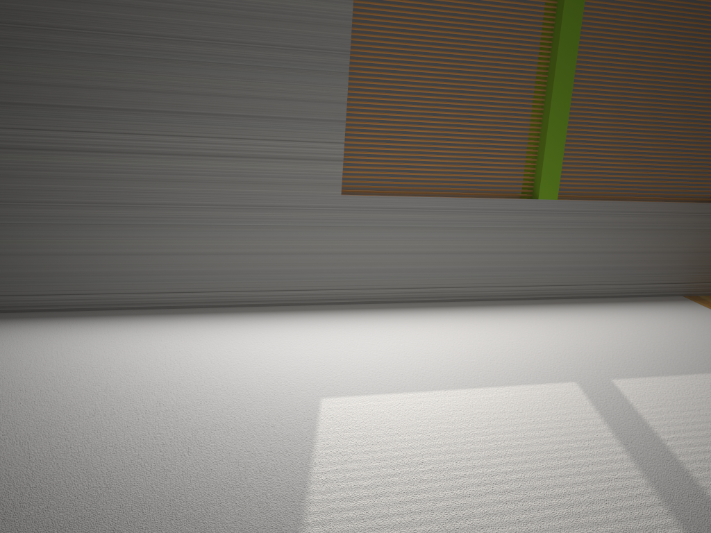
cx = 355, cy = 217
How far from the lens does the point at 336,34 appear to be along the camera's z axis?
332 cm

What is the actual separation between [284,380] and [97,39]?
1896 mm

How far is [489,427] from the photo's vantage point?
95.3 inches

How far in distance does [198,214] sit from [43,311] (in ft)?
3.14

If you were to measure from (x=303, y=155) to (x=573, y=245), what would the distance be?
1.87 m

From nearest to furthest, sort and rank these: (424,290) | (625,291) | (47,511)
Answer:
(47,511)
(424,290)
(625,291)

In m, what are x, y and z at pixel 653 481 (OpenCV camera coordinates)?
(1.04, 0.92, 2.15)

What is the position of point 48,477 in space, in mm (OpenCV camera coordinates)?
(-976, 827, 1954)

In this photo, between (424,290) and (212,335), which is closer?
(212,335)

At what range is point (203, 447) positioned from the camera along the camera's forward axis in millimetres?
2162

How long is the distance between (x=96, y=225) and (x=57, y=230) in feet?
0.62

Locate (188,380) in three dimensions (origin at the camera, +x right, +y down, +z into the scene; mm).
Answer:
(-716, 700, 2630)

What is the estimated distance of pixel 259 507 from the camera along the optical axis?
6.17 feet

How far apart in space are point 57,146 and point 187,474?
1.88 metres

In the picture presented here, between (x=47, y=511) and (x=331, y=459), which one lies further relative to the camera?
(x=331, y=459)

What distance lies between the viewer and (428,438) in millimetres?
2315

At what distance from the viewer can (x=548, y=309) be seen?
383cm

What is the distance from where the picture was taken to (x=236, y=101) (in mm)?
3264

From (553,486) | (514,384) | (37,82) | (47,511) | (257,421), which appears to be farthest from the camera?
(37,82)

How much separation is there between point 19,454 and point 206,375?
798 mm

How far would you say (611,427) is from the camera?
2.48 m

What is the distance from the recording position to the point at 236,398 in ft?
8.25
